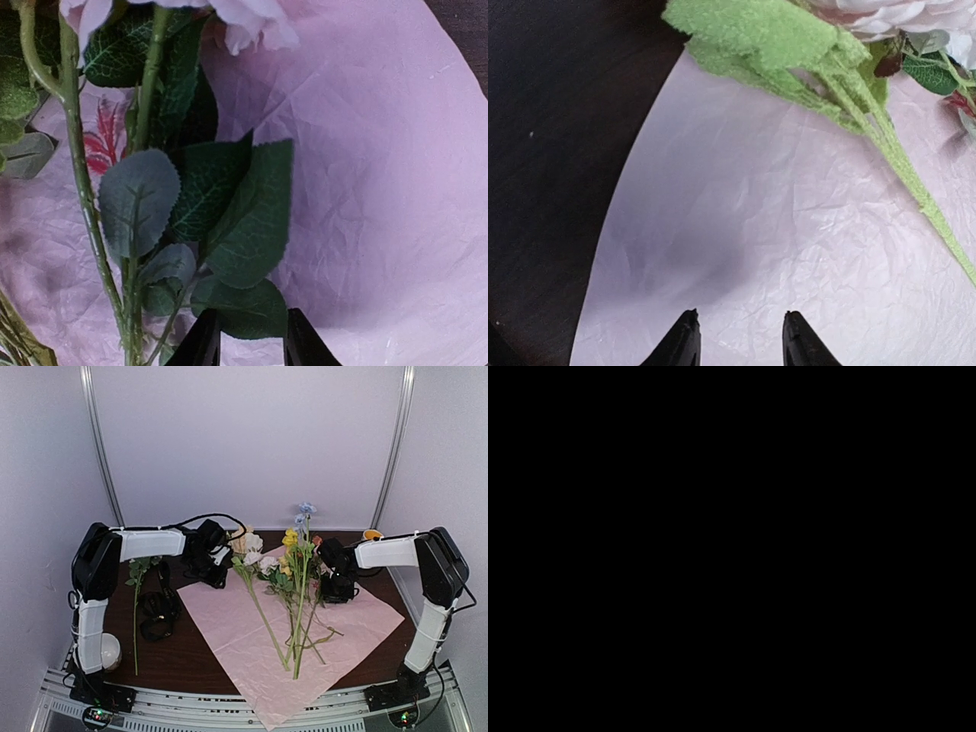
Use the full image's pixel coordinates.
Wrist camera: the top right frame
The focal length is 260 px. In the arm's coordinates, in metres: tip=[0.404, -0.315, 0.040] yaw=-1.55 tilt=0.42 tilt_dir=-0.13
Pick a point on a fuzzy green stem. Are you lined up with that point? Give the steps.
Fuzzy green stem: at (884, 145)
Where the gripper would land: (737, 297)
Offset right in the picture ≈ 0.068 m
Offset up in the picture ≈ 0.074 m
Picture right, in the arm's axes = (cos(yaw), sin(yaw)) = (cos(-1.55), sin(-1.55)) = (0.021, -1.000)
Picture up, in the arm's axes = (-sin(yaw), cos(yaw)) = (1.000, 0.021)
Move = offset right × picture right + offset up × picture up = 0.068 × (0.021, -1.000) + 0.074 × (1.000, 0.021) = (0.075, -0.066) m
Goal = tip + move = (0.404, -0.315) + (0.075, -0.066) = (0.479, -0.381) m
Distance to move = √(0.075² + (-0.066)²) = 0.100 m
Lined up (within 0.02 m)? 0.100 ≥ 0.02, so no
